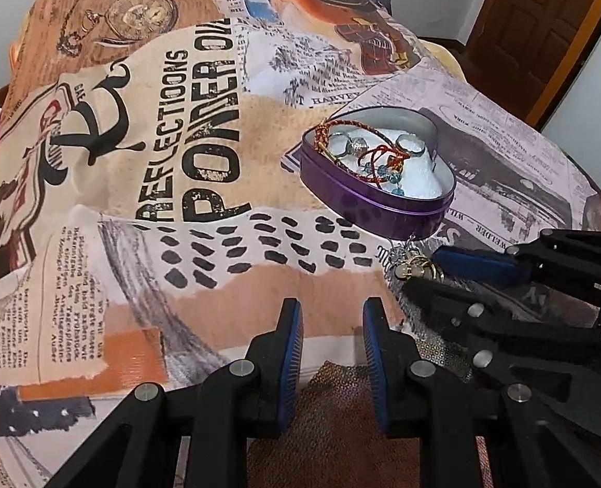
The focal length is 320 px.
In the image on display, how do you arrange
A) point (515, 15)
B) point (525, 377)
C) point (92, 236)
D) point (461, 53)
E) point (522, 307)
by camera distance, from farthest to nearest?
point (461, 53), point (515, 15), point (522, 307), point (92, 236), point (525, 377)

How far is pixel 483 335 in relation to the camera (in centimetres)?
11.0

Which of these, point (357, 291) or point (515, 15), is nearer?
point (357, 291)

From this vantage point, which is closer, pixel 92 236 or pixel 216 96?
pixel 92 236

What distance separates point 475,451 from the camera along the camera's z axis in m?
0.048

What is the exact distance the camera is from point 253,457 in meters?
0.094

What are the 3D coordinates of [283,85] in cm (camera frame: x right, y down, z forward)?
(-1.7, -13.3, 24.7)

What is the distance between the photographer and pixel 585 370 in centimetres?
7.0

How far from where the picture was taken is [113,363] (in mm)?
101

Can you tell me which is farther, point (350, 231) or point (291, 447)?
point (350, 231)

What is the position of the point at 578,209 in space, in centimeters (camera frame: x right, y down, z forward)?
(25.4, -2.9, 21.0)

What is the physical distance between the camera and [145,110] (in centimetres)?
22.7

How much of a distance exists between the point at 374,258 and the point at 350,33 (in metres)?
0.433

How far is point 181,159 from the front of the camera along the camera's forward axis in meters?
0.192

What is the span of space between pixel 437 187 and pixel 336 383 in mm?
125

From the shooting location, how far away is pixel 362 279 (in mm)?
171

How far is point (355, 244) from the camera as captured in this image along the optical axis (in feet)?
0.607

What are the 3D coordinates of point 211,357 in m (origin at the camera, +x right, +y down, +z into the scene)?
(-0.034, 0.043, 0.112)

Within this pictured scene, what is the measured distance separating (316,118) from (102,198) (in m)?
0.177

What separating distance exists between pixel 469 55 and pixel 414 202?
2253 mm

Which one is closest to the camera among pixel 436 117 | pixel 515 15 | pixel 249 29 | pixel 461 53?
pixel 436 117

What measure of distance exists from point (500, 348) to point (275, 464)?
96mm

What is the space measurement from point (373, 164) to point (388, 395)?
0.496 feet
